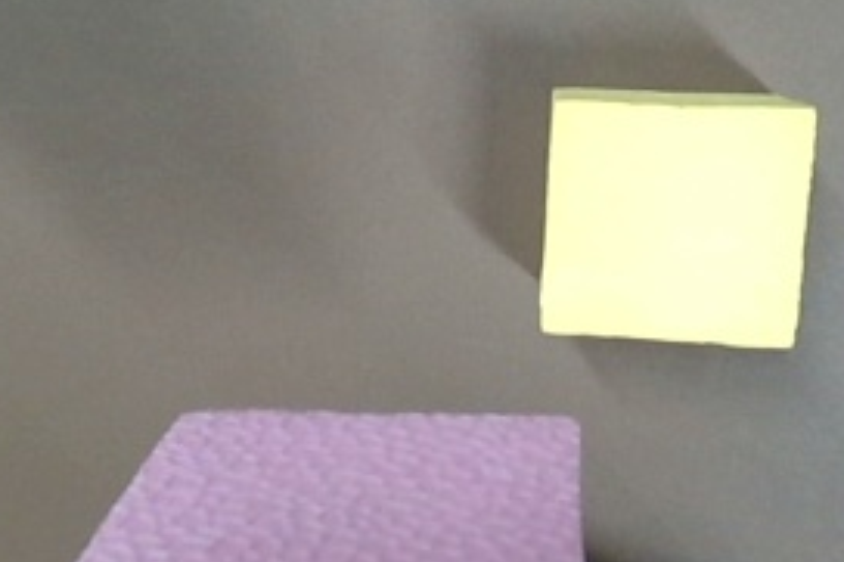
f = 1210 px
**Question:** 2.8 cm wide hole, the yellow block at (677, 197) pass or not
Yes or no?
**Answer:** No.

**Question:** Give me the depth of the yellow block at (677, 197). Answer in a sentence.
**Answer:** Along the camera's viewing axis, the yellow block at (677, 197) is 0.291 m out.

